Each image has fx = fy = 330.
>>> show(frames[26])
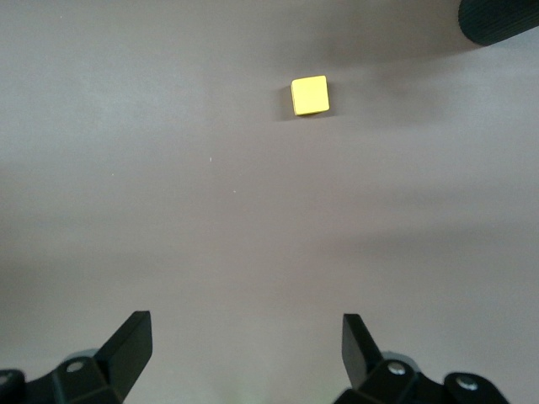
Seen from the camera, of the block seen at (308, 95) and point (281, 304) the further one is point (281, 304).
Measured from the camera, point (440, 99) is 52.2 cm away.
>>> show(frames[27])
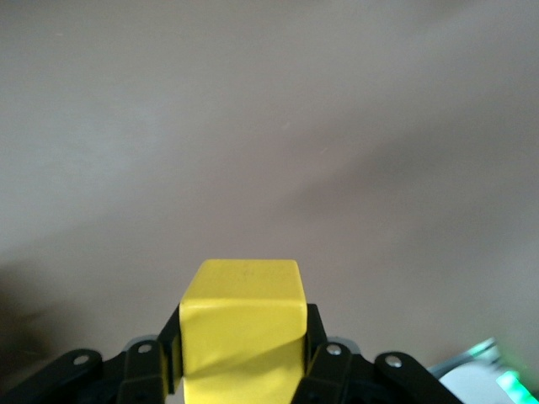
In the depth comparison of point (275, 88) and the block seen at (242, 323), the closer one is the block seen at (242, 323).
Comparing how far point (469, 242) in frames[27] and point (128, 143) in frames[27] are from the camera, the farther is point (469, 242) in frames[27].
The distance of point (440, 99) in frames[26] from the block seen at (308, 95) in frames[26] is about 22.2 cm.
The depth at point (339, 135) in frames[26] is 53.8 cm.
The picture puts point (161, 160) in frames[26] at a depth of 55.4 cm.
